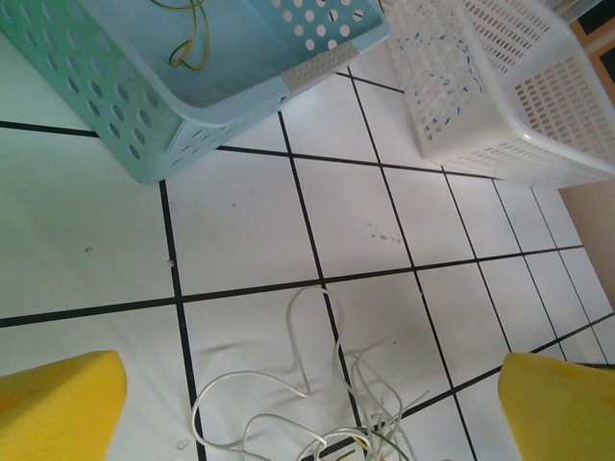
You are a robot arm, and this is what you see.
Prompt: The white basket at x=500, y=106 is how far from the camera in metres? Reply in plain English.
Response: The depth is 0.289 meters.

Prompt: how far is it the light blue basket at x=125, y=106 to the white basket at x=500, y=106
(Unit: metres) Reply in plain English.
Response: Just about 0.261 meters.

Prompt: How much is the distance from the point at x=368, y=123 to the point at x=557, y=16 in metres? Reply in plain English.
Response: It comes to 0.393 meters.

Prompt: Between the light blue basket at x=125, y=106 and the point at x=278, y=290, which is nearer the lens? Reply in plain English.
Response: I'd say the light blue basket at x=125, y=106.

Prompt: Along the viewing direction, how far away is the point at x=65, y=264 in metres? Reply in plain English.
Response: About 0.182 meters from the camera.

